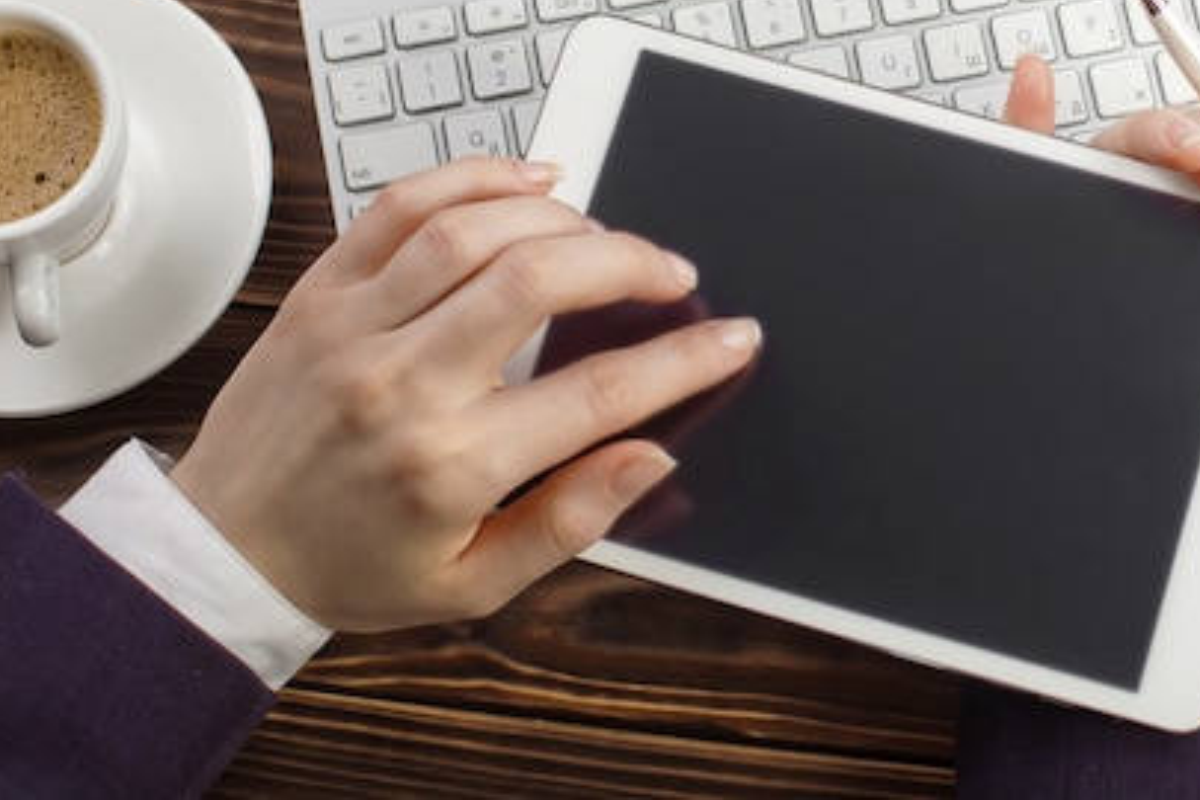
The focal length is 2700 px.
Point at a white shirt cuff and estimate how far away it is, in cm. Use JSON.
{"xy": [191, 564], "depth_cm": 68.0}
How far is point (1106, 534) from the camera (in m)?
0.642
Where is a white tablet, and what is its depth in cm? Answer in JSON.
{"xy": [943, 374], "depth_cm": 65.4}
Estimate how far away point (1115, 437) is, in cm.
64.8
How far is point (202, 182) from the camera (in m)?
0.750
